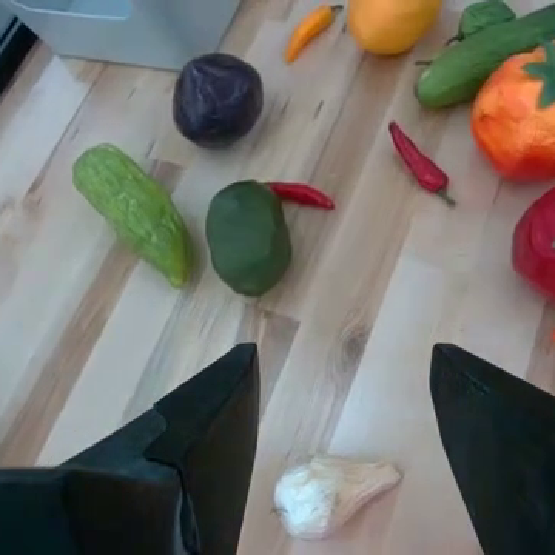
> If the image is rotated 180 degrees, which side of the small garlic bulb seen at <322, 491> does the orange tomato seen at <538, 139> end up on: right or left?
left
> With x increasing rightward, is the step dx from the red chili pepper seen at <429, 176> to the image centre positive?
no
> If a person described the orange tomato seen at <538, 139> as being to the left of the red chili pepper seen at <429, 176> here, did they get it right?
no
